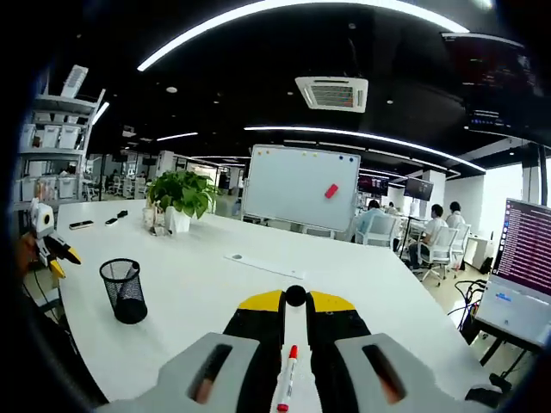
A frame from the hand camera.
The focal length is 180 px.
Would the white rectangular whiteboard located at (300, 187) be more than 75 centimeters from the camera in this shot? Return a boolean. true
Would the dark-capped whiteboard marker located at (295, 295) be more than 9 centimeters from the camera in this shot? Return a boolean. true
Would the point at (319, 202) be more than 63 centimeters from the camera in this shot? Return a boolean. true
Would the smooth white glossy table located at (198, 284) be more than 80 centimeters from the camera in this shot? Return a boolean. false
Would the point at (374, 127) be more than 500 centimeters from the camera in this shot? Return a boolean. false
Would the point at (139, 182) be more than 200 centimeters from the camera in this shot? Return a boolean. true
